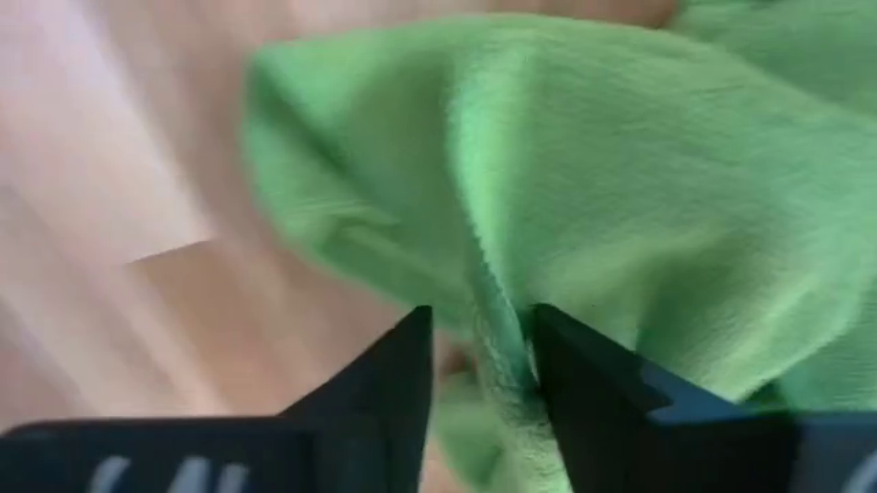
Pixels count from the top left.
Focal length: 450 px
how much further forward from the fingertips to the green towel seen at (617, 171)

0.021 metres in the pointing direction.

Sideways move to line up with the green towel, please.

Estimate: 0.035 metres to the right.

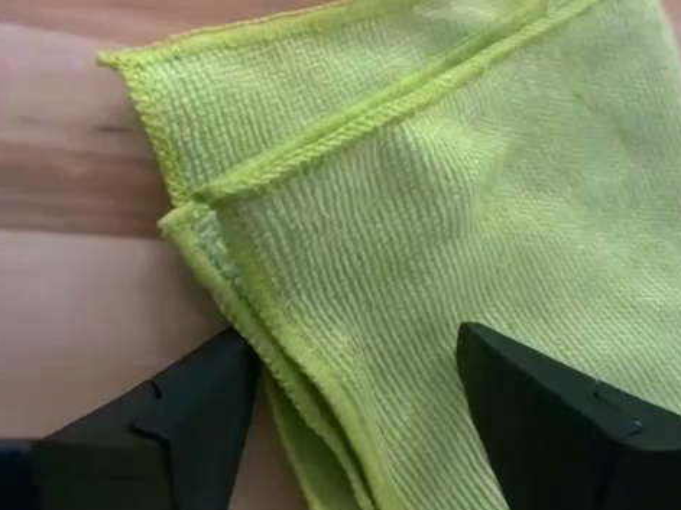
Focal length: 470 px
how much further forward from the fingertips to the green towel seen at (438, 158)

0.009 metres in the pointing direction.

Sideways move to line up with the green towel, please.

Estimate: 0.016 metres to the right.

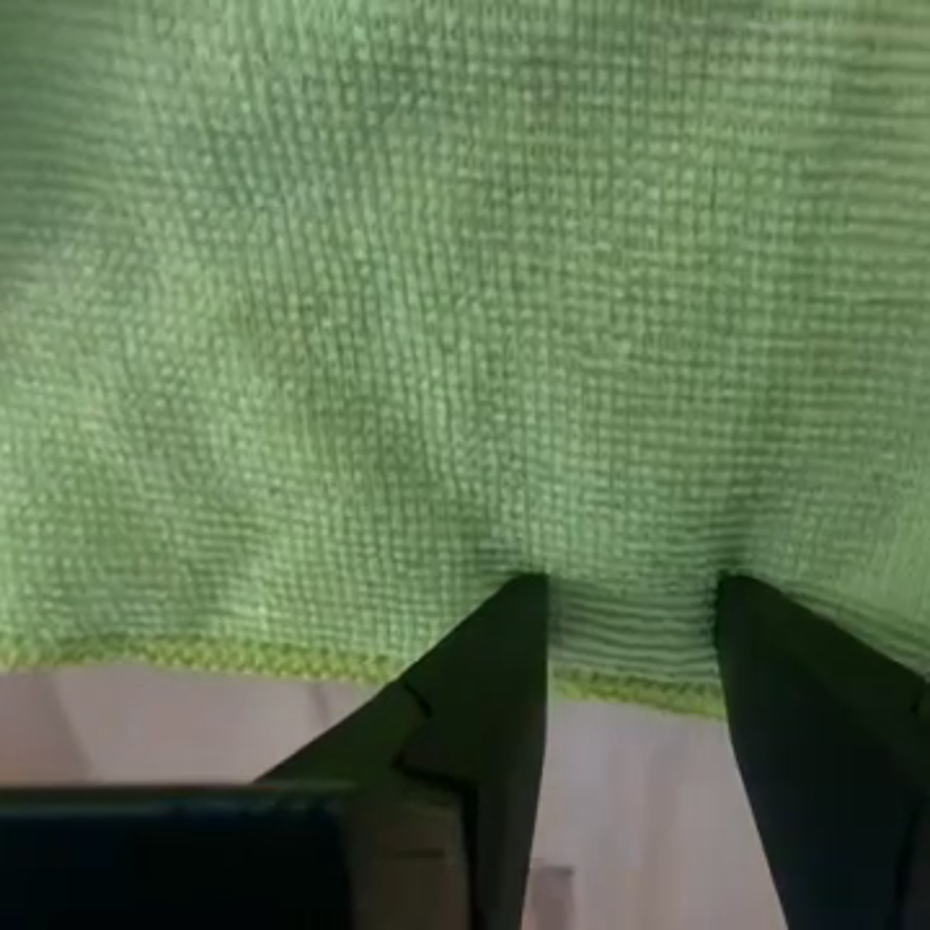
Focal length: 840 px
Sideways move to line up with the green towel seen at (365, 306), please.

Estimate: 0.034 metres to the left.

